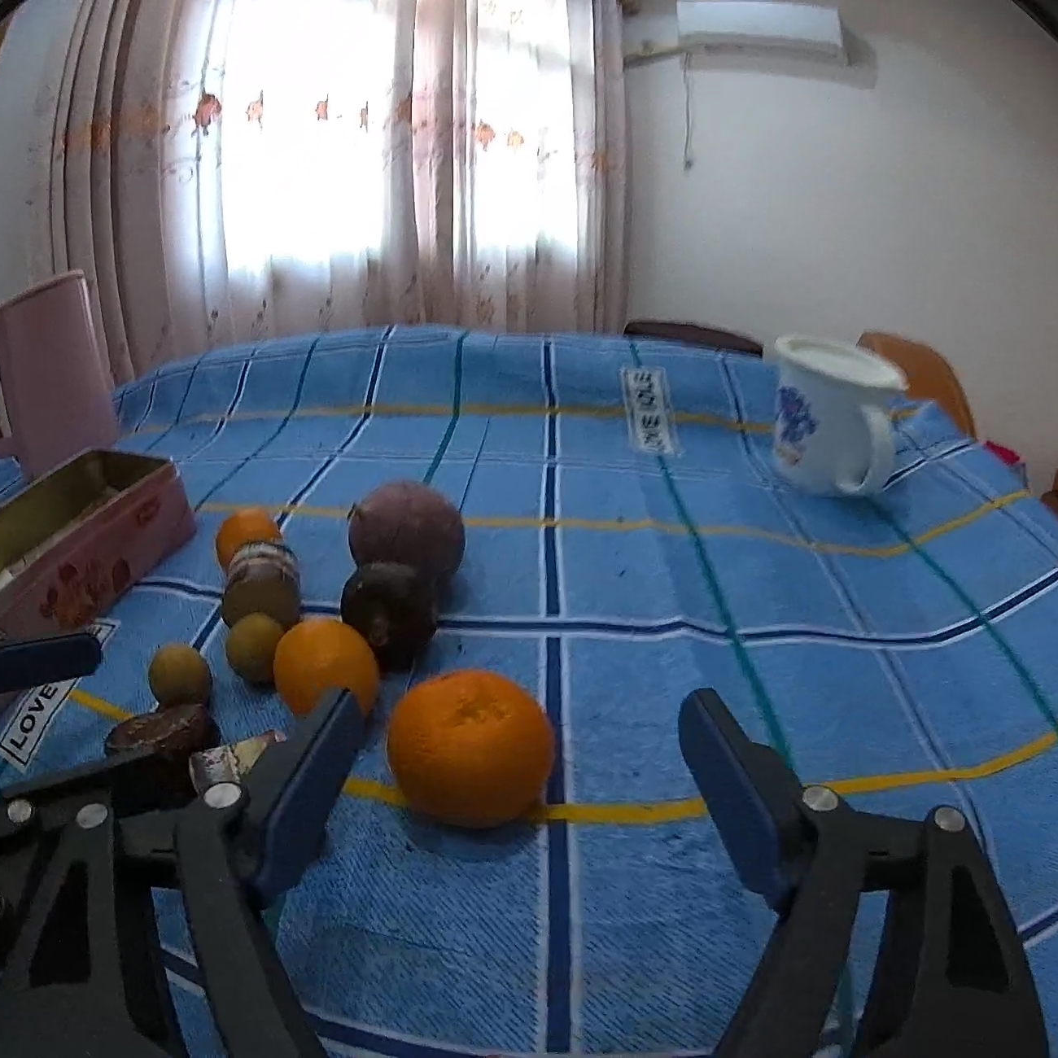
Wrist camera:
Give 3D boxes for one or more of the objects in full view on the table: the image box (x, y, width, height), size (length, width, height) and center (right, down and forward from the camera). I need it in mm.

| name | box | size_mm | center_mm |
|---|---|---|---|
| orange fruit | [387, 670, 168, 158] | [44, 36, 30] | [-16, 63, 126] |

